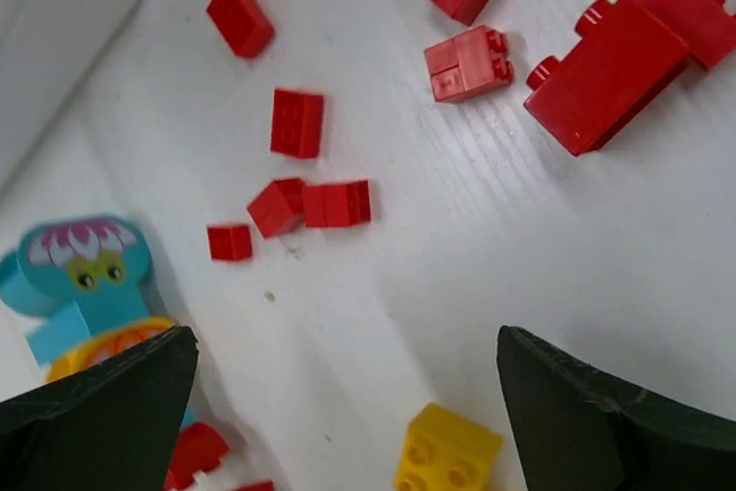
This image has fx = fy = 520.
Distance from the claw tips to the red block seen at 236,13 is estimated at one hundred thirty-two millimetres.
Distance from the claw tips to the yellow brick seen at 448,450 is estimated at sixty-four millimetres.
